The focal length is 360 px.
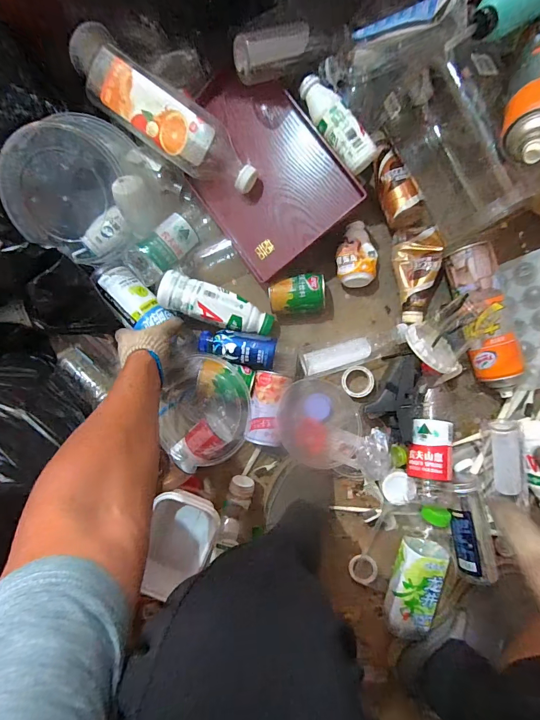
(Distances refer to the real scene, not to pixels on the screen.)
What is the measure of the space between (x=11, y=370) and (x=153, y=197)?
0.363 meters

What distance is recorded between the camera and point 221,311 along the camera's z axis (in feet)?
1.909

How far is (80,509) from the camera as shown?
275mm

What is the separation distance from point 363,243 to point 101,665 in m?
0.590

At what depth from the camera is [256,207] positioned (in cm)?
57.6

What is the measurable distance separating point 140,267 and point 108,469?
1.248 feet

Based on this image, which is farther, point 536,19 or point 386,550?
point 386,550

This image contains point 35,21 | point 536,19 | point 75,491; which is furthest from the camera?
point 35,21

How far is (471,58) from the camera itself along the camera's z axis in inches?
17.68

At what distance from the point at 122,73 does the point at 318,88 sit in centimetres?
27.0

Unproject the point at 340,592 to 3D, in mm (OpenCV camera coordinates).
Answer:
(122, 403, 616)

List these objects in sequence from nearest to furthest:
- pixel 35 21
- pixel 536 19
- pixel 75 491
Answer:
pixel 75 491 < pixel 536 19 < pixel 35 21

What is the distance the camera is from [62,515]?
0.263 m

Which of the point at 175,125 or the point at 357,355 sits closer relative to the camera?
the point at 175,125

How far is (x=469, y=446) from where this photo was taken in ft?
1.921

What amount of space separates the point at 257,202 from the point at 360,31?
241 mm

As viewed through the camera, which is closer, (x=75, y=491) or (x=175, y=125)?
(x=75, y=491)

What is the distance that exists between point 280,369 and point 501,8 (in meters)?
0.518

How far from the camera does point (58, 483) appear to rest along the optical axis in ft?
0.933

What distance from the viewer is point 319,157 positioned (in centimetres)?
52.9

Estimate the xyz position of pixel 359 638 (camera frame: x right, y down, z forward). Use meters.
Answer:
(0.150, 0.466, 0.595)

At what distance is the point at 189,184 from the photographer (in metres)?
0.577

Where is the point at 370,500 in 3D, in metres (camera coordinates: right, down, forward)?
(0.173, 0.243, 0.613)
